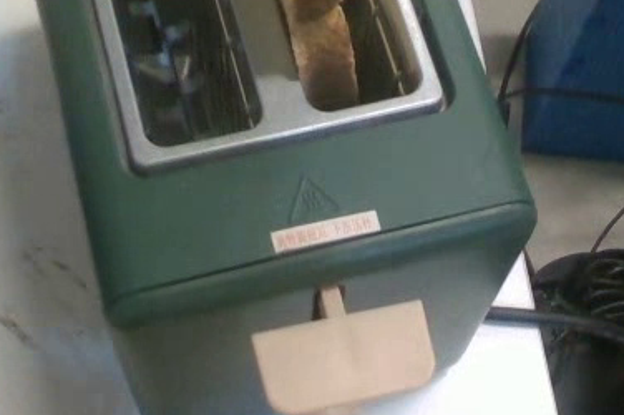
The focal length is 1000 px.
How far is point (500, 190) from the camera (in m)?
0.28
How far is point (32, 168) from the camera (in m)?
0.46
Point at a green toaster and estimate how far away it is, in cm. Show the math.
Pixel: (302, 259)
Endpoints: (81, 198), (495, 109)
Size in the image = √((495 - 81)² + (198 - 109)²) = 423 px
Actual size ≈ 12.2 cm
Distance from the camera = focal length · actual size / size in the image = 1000 · 12.2 / 423 = 28.8 cm
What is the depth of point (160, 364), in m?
0.31
